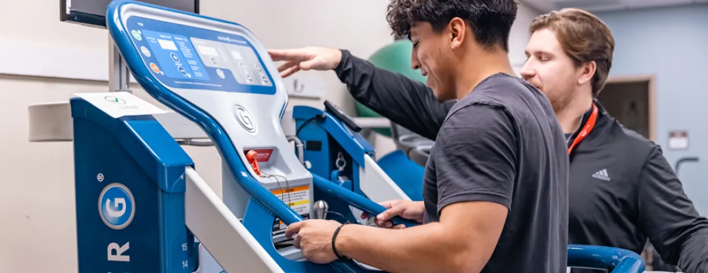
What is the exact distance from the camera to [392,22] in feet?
4.34

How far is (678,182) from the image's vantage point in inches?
65.6

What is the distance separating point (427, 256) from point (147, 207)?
551mm

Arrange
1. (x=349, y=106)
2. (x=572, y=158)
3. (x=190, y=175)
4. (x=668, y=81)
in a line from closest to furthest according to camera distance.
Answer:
1. (x=190, y=175)
2. (x=572, y=158)
3. (x=349, y=106)
4. (x=668, y=81)

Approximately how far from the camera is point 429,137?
2139mm

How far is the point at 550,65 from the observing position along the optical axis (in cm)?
185

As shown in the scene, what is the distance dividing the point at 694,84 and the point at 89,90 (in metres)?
7.30

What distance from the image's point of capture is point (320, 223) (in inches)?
46.8

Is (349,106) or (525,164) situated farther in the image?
(349,106)

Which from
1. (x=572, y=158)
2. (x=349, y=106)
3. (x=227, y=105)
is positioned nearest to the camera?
(x=227, y=105)

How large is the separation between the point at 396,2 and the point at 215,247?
61 centimetres

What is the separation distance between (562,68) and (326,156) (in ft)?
2.52

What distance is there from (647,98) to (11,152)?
894 centimetres

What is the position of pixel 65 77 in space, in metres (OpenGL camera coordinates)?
(-0.99, 0.20, -2.17)

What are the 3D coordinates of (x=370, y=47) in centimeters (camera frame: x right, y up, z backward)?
(10, 57, -405)

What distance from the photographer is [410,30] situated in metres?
1.27

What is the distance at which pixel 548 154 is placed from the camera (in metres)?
1.10

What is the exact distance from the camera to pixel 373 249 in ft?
3.53

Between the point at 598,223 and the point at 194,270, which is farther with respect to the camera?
the point at 598,223

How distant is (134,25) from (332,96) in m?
2.32

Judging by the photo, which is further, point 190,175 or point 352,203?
point 352,203

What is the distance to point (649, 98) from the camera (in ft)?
25.6

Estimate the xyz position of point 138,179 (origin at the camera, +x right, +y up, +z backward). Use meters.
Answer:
(-0.41, -0.08, -1.21)
